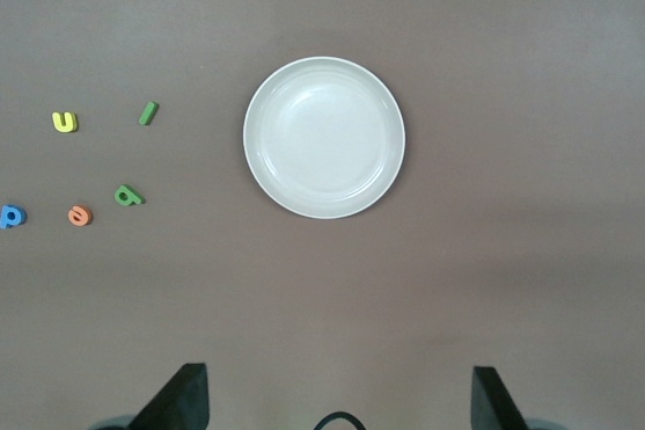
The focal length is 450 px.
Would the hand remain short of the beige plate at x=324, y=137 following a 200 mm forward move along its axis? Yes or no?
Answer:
yes
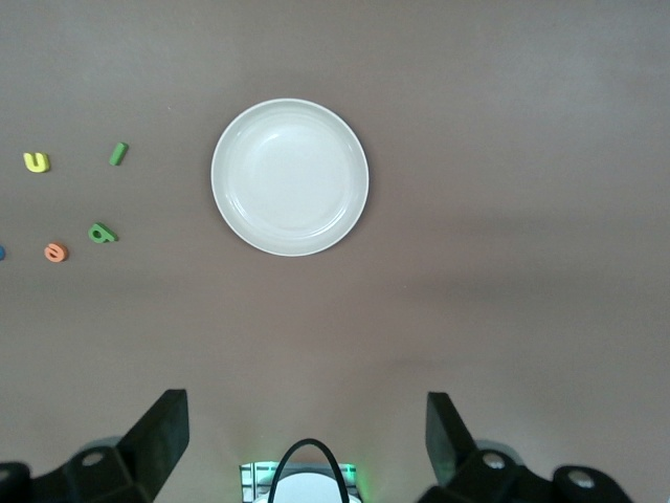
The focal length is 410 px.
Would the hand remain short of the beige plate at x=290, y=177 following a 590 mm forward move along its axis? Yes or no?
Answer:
no
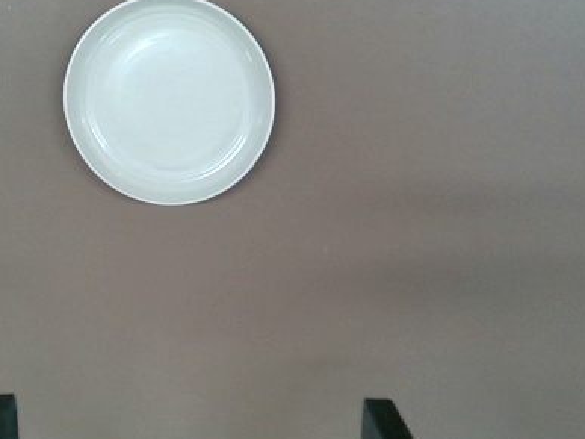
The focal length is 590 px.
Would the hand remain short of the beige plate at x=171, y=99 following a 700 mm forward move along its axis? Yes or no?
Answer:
no
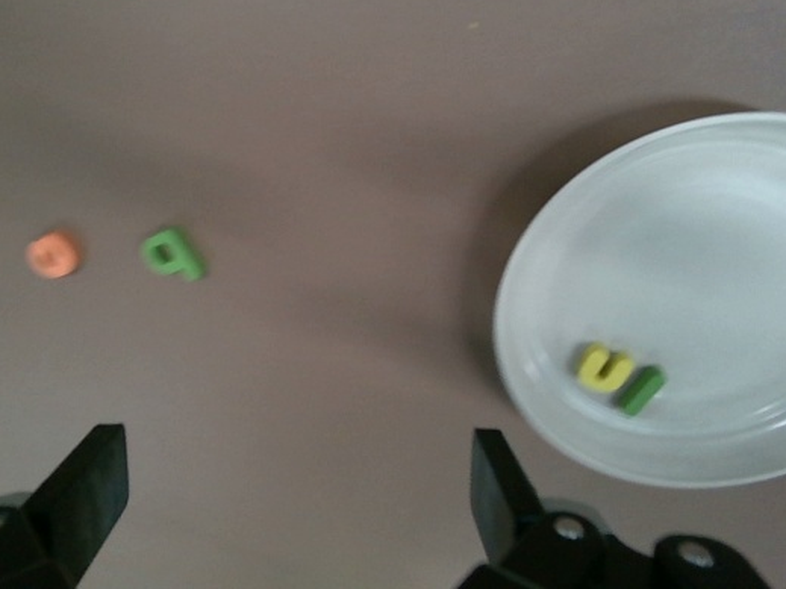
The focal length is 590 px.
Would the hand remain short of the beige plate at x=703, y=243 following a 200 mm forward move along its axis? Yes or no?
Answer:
no
